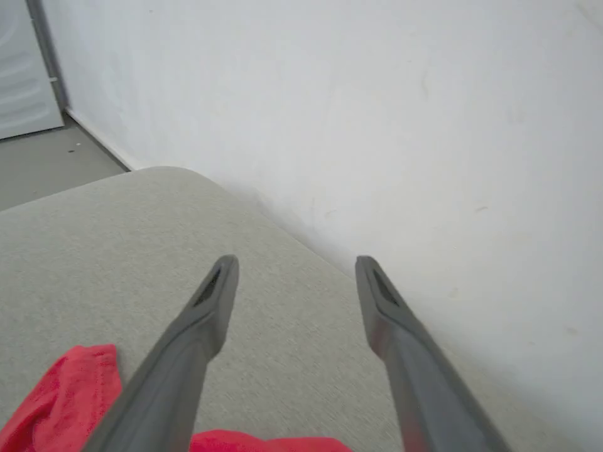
<question>how far away is the spot at column 307, row 415 from the camera in this shot
Use inches. Round it.</question>
<answer>The spot at column 307, row 415 sits about 9 in away.</answer>
<question>Work out which of the garment at column 63, row 402 and the spot at column 28, row 46 is closer to the camera.</question>
<answer>It looks like the garment at column 63, row 402 is nearer.</answer>
<question>Give the depth of the spot at column 453, row 70 relative to the camera. Use inches. Round it.</question>
<answer>About 13 in from the camera.</answer>
<question>Of the spot at column 357, row 351 and the spot at column 66, row 294, which sits deeper in the scene?</question>
<answer>My answer is the spot at column 66, row 294.</answer>
<question>How much farther away does the spot at column 198, row 235 sit than the spot at column 559, row 83 (inches)? Round it.</question>
<answer>6 in.</answer>
